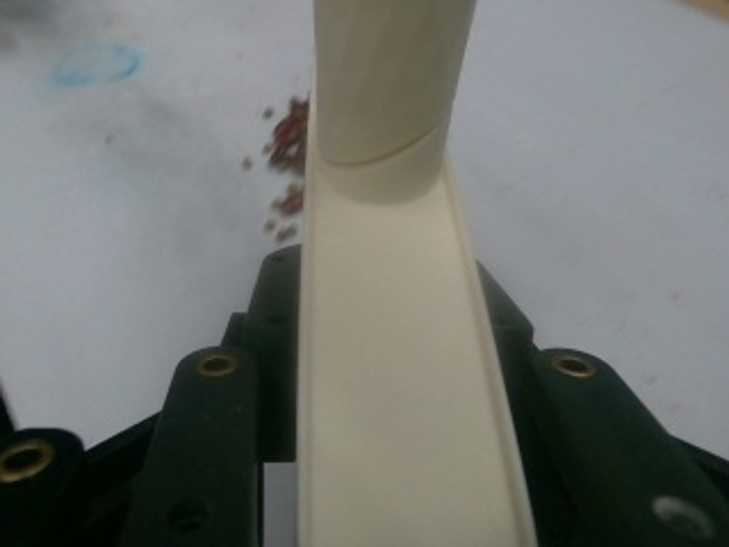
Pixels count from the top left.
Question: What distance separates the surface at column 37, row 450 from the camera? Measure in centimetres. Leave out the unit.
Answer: 5.8

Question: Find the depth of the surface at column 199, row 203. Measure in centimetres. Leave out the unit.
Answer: 22.4

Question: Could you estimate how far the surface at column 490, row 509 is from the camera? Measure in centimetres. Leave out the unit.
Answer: 6.2

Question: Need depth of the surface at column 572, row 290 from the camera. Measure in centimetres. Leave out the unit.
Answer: 21.4

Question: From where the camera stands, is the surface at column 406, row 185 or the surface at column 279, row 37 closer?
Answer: surface at column 406, row 185

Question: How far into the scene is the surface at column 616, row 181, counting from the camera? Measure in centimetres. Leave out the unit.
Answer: 26.1

